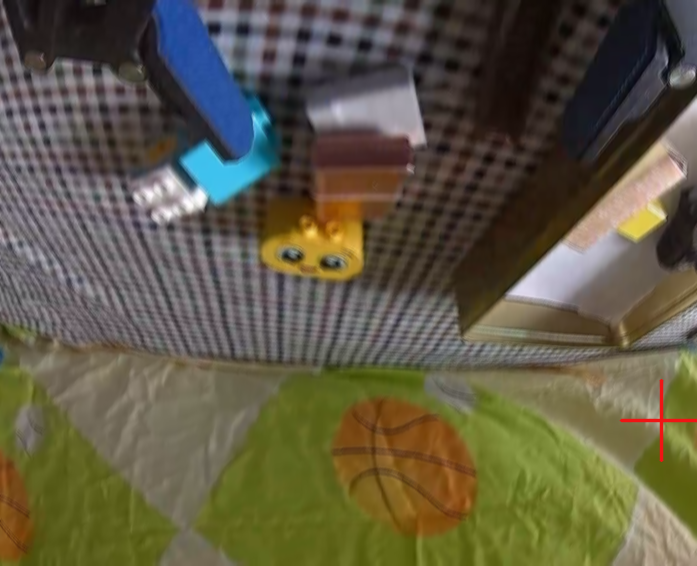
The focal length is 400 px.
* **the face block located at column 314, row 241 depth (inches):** 9
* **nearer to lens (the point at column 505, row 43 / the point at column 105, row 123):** point at column 505, row 43
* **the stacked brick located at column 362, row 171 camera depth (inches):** 6
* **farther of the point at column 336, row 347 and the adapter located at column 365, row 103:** point at column 336, row 347
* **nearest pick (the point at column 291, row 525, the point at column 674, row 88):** point at column 674, row 88
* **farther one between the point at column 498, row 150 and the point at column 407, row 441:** point at column 407, row 441
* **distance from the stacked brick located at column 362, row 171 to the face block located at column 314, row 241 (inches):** 3
